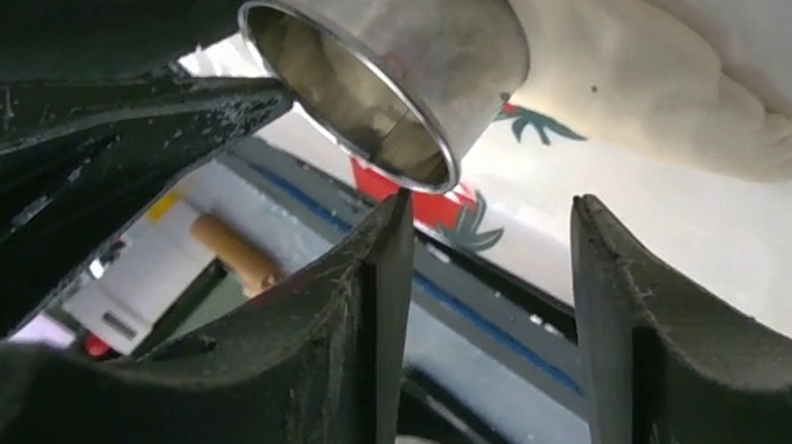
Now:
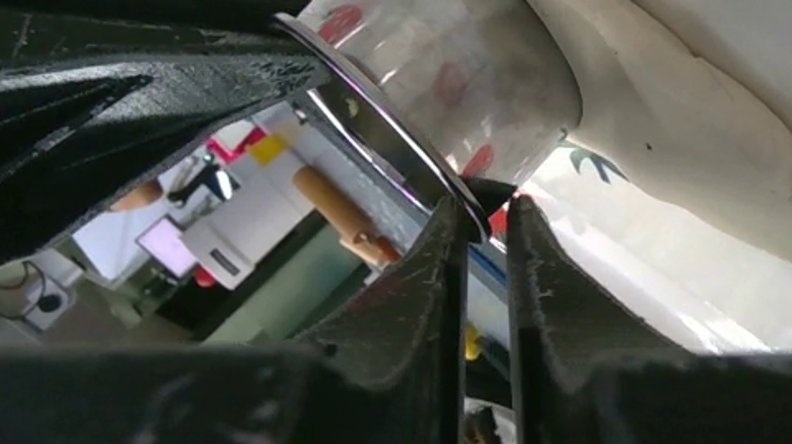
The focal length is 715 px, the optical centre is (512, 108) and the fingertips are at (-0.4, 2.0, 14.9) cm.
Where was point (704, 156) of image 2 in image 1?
[645, 84]
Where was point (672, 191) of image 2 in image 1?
[613, 129]
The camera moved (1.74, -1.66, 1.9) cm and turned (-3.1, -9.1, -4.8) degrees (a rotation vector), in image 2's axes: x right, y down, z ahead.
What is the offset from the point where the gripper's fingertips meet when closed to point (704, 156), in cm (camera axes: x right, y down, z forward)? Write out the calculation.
Match in image 1: (645, 84)
Lens distortion: small
Corrected for the turn = (645, 84) rotated by (3.1, 9.1, 4.8) degrees = (771, 60)
Disparity in y = 60 - 156 = -96 px
Pixels from centre = 60 - 108 = -48 px
Depth = (focal length × move down - pixels from centre × move ahead) / disparity = (715 × (-1.66) - (-48) × 1.9) / (-96) = (-1186.9 - (-91.2)) / (-96) = -1095.7 / (-96) = 11.4 cm
Right of the camera = (x - centre x) × depth / focal length = (704 - 512) × 11.4 / 715 = 3.1 cm
Down from the camera = (y - centre y) × depth / focal length = (156 - 108) × 11.4 / 715 = 0.8 cm
From the fingertips = (right, down, depth) - fingertips = (3.1, 0.8, 11.4) - (-0.4, 2.0, 14.9) = (3.5, -1.2, -3.5) cm
Between the fingers? no
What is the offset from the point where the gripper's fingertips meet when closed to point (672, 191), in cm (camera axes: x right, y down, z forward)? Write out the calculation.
Match in image 1: (613, 129)
Lens distortion: small
Corrected for the turn = (613, 129) rotated by (3.1, 9.1, 4.8) degrees = (732, 104)
Disparity in y = 104 - 191 = -87 px
Pixels from centre = 104 - 108 = -4 px
Depth = (focal length × move down - pixels from centre × move ahead) / disparity = (715 × (-1.66) - (-4) × 1.9) / (-87) = (-1186.9 - (-7.6)) / (-87) = -1179.3 / (-87) = 13.6 cm
Right of the camera = (x - centre x) × depth / focal length = (672 - 512) × 13.6 / 715 = 3.0 cm
Down from the camera = (y - centre y) × depth / focal length = (191 - 108) × 13.6 / 715 = 1.6 cm
From the fingertips = (right, down, depth) - fingertips = (3.0, 1.6, 13.6) - (-0.4, 2.0, 14.9) = (3.4, -0.4, -1.3) cm
Between the fingers? maybe
